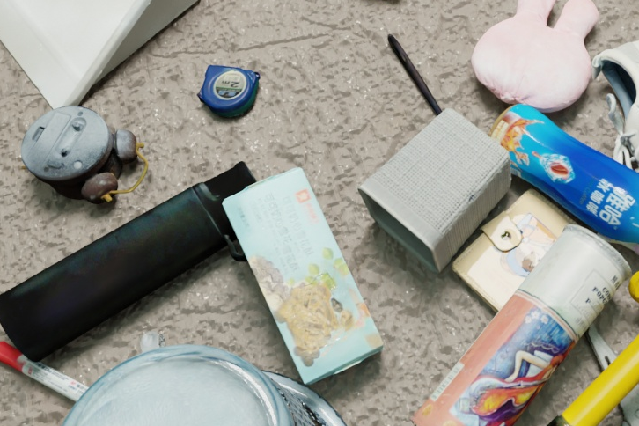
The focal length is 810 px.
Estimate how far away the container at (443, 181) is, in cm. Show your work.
Opposite edges: (483, 131), (393, 238)
Physical size ≈ 12.8 cm
Size in pixels = √((483 − 393)² + (238 − 131)²) = 140 px
Depth = focal length × physical size / size in pixels = 810 × 12.8 / 140 = 74.1 cm
